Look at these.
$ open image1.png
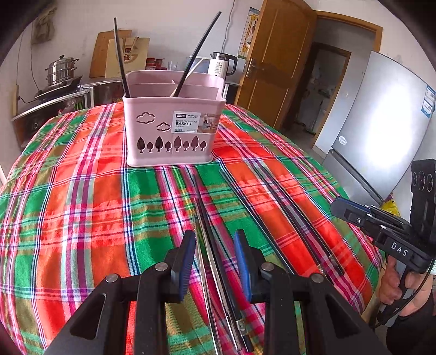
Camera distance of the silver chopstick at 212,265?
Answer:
The depth is 159mm.
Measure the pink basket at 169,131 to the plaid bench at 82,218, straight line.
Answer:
I'd say 168mm.
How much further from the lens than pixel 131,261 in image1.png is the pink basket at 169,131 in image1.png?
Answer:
The pink basket at 169,131 in image1.png is farther by 83mm.
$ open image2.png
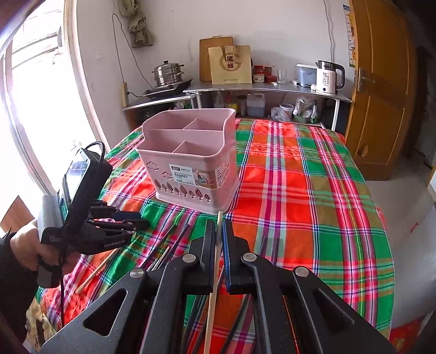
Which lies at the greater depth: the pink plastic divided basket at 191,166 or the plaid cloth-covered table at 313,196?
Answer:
The plaid cloth-covered table, by depth.
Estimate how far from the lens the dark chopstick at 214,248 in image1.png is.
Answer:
The dark chopstick at 214,248 in image1.png sits about 174mm away.
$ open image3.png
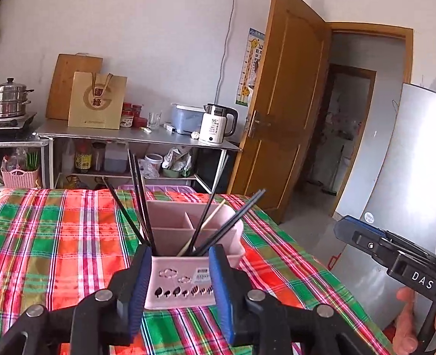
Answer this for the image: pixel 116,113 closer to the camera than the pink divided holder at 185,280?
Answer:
No.
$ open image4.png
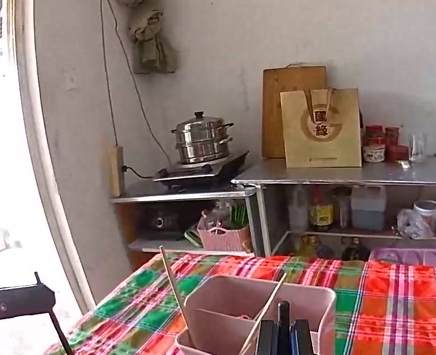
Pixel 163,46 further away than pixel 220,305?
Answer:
Yes.
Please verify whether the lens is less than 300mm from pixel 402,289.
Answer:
No.
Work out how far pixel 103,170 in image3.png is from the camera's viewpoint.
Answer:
1421mm, roughly.
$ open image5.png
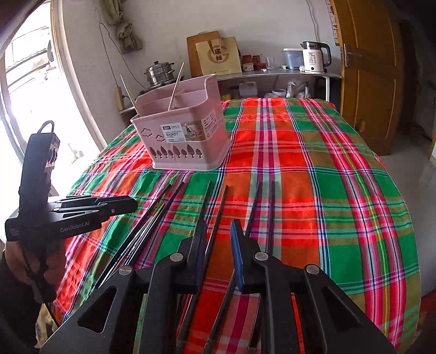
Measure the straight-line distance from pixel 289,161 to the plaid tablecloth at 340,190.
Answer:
approx 94mm
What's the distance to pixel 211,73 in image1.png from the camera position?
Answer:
Estimated at 1032mm.
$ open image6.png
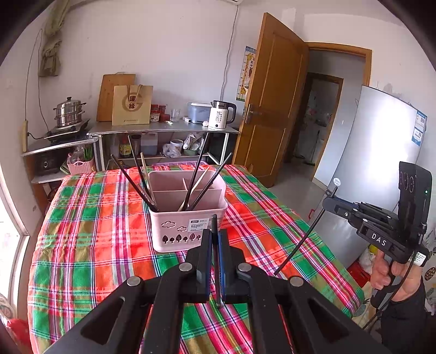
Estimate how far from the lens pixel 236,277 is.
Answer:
The camera is 75mm from pixel 236,277.
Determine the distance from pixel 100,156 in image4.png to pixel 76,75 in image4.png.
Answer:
About 402mm.
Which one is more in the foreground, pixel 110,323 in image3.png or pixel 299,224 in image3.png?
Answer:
Pixel 110,323 in image3.png is closer.
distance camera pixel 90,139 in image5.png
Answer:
That's 1136mm.
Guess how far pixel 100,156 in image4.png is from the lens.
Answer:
Depth: 1552mm.
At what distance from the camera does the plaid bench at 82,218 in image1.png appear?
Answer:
152mm.
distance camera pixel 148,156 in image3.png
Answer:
About 1604mm.
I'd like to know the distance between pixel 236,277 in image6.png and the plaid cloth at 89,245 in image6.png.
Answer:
Estimated: 360mm.
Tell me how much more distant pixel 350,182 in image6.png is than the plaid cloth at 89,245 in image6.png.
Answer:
That's about 509mm.
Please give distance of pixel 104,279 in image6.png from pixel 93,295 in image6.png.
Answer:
approx 43mm
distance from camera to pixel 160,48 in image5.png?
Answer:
Close to 1207mm.
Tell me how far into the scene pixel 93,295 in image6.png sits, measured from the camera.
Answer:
Roughly 194mm.
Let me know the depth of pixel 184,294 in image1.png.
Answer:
About 71mm.
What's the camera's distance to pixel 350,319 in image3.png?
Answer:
Roughly 360mm.
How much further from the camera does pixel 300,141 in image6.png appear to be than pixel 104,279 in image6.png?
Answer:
Depth difference is 3112mm.
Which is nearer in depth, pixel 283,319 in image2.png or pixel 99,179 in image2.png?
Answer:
Pixel 283,319 in image2.png is closest.
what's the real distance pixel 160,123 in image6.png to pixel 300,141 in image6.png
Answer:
Best guess: 3208mm.
